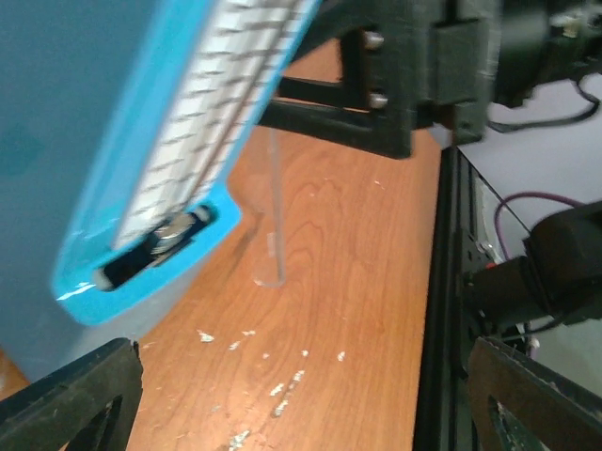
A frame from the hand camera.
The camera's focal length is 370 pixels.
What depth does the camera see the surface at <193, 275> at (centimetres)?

about 20.7 cm

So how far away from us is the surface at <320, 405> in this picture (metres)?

about 0.223 m

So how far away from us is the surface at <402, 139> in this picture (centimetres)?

about 14.3 cm

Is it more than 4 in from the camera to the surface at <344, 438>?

yes

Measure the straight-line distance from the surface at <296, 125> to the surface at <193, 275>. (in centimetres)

about 10.5 cm

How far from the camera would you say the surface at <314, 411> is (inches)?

about 8.6 in

